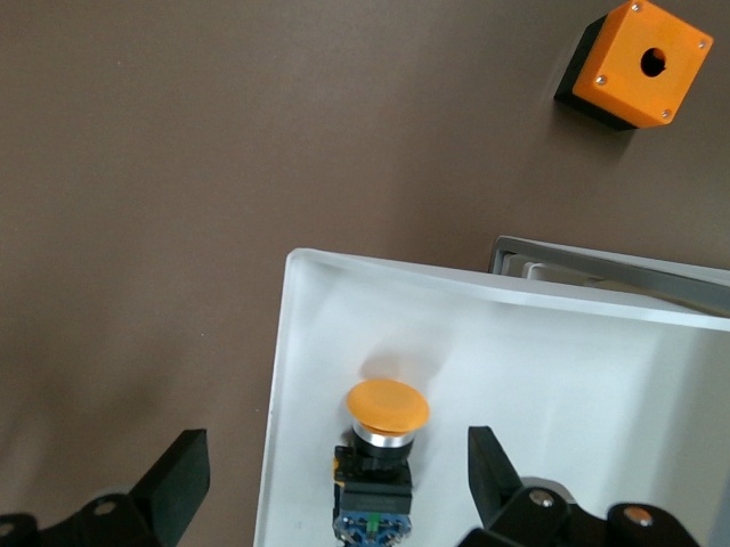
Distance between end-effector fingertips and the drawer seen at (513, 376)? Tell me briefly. The drawer seen at (513, 376) is 10.3cm away.
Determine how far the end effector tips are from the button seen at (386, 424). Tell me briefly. 3.7cm away.
